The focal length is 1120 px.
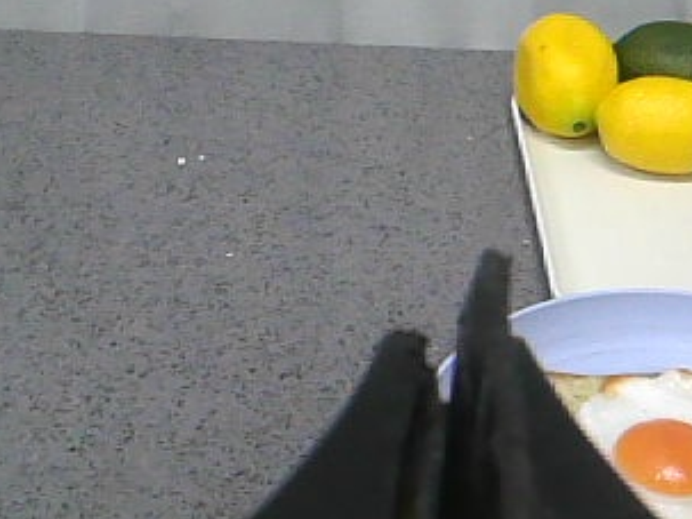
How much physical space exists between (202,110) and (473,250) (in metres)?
0.22

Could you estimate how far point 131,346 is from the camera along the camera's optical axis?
1.701 feet

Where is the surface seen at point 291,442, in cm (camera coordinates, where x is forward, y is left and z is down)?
(46.6, 2.1, 7.3)

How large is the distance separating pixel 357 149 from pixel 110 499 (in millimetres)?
291

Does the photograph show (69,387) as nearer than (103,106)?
Yes

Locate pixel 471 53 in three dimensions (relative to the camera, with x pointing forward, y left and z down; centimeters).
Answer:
(79.3, -9.0, -14.8)

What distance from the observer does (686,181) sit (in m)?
0.65

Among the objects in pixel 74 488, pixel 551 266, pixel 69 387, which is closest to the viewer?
pixel 74 488

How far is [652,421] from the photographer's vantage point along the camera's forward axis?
1.418 ft

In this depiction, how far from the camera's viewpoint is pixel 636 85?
634 mm

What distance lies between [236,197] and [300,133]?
84 millimetres

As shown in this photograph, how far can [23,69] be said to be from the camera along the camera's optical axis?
0.76m

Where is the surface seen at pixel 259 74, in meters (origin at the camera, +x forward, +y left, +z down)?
(0.757, 0.059, -0.125)

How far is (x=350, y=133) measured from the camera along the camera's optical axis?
27.17 inches

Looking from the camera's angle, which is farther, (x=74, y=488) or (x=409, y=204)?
(x=409, y=204)

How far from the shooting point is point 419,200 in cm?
62.3

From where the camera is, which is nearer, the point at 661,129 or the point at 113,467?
the point at 113,467

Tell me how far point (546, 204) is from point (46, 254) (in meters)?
0.26

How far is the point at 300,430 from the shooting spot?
1.544 feet

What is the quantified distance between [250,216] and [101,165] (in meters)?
0.10

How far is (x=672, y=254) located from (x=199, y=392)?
261 millimetres

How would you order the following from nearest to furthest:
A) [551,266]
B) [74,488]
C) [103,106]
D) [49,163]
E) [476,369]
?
1. [476,369]
2. [74,488]
3. [551,266]
4. [49,163]
5. [103,106]

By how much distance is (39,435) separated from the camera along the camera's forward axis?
0.47 meters
